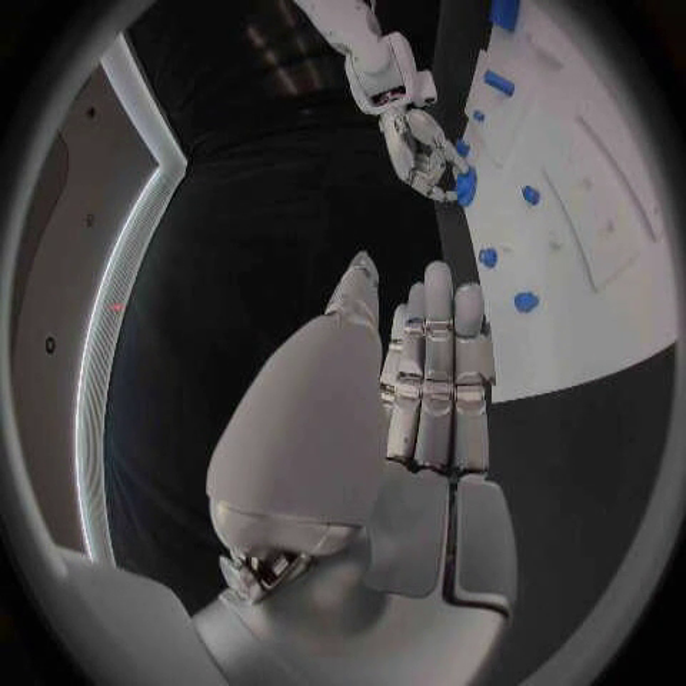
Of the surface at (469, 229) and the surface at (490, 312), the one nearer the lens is the surface at (490, 312).
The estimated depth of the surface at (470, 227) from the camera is 11 inches.
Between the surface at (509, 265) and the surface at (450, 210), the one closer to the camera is the surface at (509, 265).
